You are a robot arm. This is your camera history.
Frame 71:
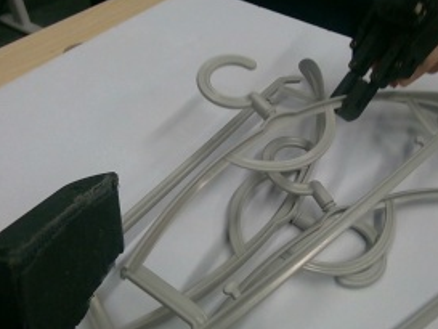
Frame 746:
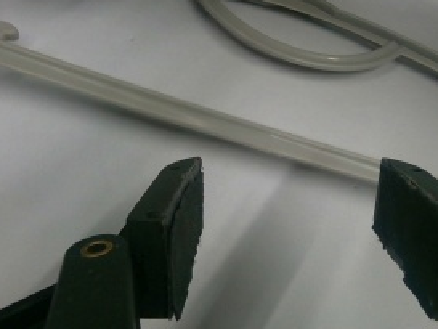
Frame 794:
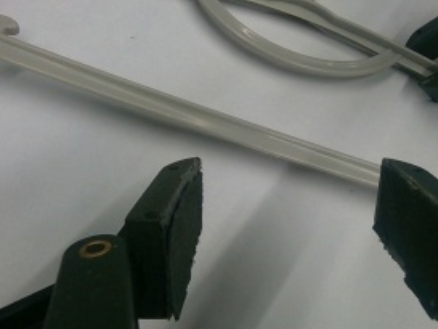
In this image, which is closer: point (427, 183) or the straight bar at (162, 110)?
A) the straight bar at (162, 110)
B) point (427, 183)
B) point (427, 183)
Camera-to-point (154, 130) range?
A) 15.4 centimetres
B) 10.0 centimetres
A) 15.4 centimetres
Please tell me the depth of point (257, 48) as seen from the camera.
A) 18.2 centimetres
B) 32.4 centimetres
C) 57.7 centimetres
A) 18.2 centimetres
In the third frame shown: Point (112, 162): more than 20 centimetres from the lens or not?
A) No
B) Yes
A) No
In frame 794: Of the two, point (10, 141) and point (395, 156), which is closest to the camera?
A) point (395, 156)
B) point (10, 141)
B) point (10, 141)
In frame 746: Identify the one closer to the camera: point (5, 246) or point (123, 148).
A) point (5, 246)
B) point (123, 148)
A) point (5, 246)
